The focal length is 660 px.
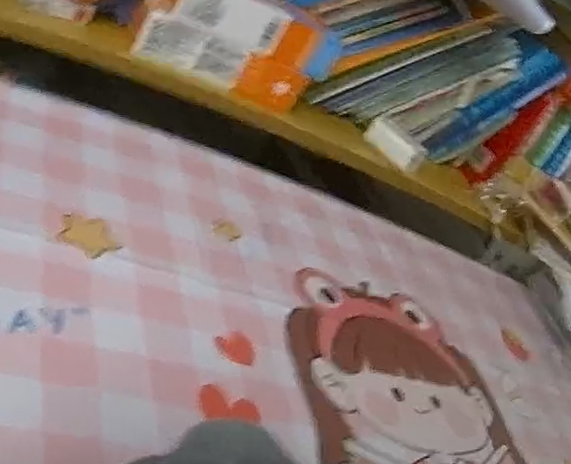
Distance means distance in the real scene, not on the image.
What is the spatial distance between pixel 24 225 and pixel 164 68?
0.217 metres

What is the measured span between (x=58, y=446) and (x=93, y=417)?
0.94 inches

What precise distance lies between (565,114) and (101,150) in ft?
2.056

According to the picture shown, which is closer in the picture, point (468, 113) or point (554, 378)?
point (554, 378)

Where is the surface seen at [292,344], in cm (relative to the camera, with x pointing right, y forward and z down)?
(0.5, 37.5, 6.4)

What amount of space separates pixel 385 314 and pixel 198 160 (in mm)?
179

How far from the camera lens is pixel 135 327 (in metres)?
0.312

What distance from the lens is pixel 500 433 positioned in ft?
1.443

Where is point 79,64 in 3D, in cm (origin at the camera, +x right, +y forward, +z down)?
(-18.1, 56.6, -15.6)

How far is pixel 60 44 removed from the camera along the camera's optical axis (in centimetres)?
45.5

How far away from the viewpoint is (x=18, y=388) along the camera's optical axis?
9.58 inches

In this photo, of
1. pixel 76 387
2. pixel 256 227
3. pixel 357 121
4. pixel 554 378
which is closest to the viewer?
pixel 76 387

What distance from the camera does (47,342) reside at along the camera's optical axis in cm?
27.2

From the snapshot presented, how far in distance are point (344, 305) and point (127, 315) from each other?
0.176 metres

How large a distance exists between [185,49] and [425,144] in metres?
0.315

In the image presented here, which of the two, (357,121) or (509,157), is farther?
(509,157)

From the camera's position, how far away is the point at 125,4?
512 mm

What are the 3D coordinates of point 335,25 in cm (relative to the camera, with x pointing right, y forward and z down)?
(5.2, 58.1, -18.7)

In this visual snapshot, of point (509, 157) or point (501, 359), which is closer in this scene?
point (501, 359)

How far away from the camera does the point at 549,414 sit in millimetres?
512

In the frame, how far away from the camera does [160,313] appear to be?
1.085 feet

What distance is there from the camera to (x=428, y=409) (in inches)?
15.95

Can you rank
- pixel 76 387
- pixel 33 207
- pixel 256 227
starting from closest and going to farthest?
pixel 76 387 → pixel 33 207 → pixel 256 227
